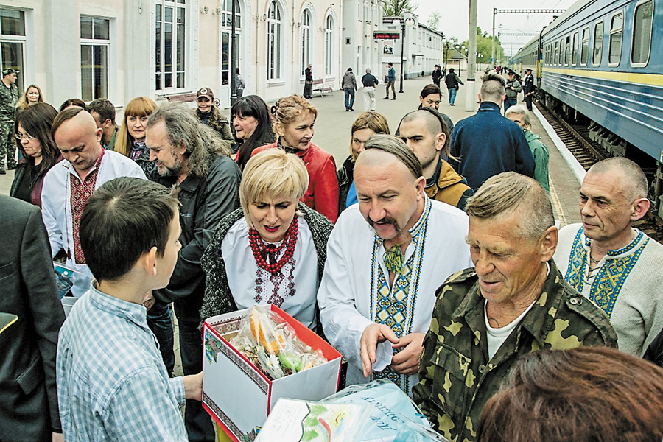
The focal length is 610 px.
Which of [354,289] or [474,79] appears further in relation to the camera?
[474,79]

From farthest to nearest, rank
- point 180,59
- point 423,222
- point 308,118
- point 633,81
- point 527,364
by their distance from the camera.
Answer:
1. point 180,59
2. point 633,81
3. point 308,118
4. point 423,222
5. point 527,364

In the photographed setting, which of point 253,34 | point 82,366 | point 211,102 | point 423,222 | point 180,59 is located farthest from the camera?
point 253,34

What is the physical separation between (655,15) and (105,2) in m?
13.3

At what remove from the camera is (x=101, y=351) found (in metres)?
1.91

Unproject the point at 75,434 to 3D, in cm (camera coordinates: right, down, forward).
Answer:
(-86, 72, 206)

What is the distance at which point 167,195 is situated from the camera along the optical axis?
2.16m

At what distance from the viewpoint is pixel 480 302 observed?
7.38 ft

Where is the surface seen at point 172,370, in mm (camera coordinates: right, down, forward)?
(-1226, 1157, 4746)

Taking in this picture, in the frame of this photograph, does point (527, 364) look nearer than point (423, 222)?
Yes

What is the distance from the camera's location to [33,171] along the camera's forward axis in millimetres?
4629

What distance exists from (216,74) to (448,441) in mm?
22721

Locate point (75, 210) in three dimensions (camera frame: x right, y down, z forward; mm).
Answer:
(-1671, -70, 4012)

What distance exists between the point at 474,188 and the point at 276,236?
9.56 feet

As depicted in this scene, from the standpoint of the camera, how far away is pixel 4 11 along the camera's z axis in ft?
42.3

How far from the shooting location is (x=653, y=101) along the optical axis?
27.6 feet

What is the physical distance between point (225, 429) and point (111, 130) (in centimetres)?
460

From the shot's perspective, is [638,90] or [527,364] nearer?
[527,364]

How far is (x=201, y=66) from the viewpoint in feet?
73.1

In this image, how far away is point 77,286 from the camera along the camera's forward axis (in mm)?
3963

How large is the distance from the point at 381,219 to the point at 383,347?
536 millimetres

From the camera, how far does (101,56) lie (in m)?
16.8

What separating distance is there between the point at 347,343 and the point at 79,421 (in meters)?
1.08
